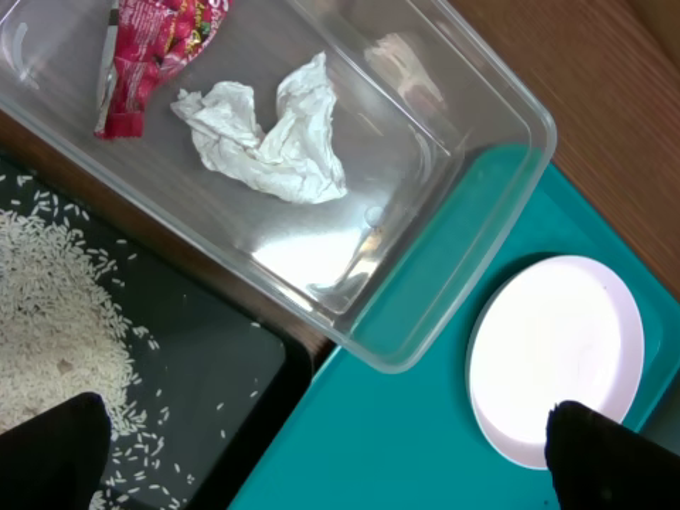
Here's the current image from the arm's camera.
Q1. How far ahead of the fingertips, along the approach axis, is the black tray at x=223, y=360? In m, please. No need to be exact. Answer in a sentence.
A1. For the fingertips to be even with the black tray at x=223, y=360, the arm must advance 0.19 metres.

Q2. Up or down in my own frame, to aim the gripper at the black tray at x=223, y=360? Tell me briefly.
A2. The gripper should go down.

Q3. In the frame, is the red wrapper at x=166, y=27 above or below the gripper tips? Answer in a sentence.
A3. The red wrapper at x=166, y=27 appears above the gripper tips in the frame.

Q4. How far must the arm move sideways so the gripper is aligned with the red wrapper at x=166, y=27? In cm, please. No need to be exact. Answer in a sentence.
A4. To be in line with the red wrapper at x=166, y=27, the fingertips should slide 10 centimetres to the left.

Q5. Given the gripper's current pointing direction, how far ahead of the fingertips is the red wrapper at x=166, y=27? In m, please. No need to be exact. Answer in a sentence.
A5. In the gripper's forward direction, the gap from the tips to the red wrapper at x=166, y=27 measures 0.24 metres.

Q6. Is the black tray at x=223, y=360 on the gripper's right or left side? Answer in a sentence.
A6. For alignment with the black tray at x=223, y=360, the direction of travel is left.

